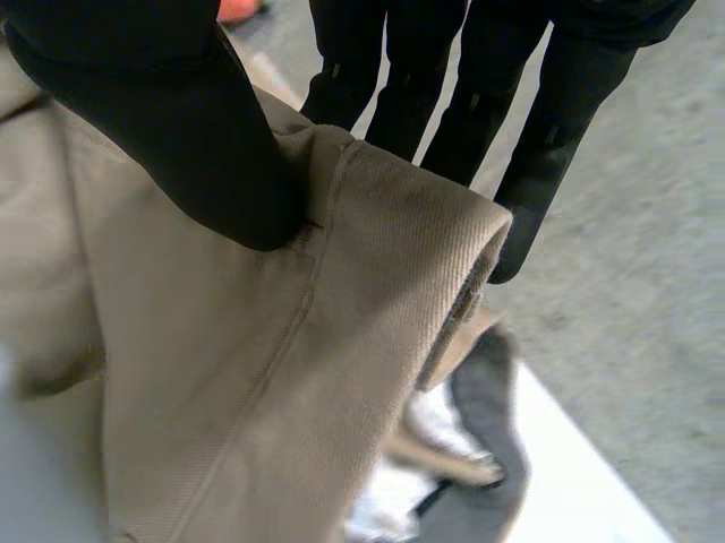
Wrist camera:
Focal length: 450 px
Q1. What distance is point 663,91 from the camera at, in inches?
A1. ~20.6 in

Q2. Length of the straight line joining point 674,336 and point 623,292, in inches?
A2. ~3.0 in

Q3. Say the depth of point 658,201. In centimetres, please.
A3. ~53.2 cm

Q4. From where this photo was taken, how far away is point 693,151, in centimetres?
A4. ~51.3 cm

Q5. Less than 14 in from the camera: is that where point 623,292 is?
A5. No

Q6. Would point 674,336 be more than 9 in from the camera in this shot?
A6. Yes

